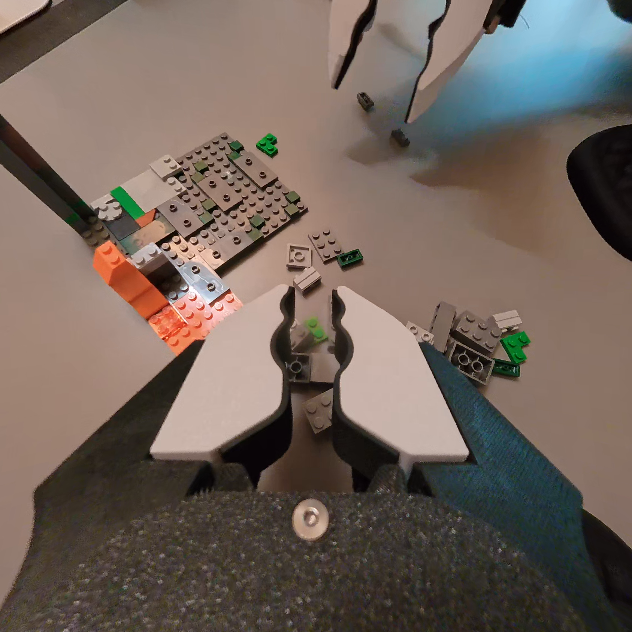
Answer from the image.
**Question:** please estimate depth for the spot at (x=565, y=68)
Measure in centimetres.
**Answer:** Estimated at 28.8 centimetres.

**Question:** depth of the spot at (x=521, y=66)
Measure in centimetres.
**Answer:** I'd estimate 28.5 centimetres.

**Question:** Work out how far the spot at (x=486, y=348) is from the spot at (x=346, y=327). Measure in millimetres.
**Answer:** 118 millimetres

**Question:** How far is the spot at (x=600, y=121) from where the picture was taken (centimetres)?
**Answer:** It's roughly 26.3 centimetres from the lens.

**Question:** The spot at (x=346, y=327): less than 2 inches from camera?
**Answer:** no

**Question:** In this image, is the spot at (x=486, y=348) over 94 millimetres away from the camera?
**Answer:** yes

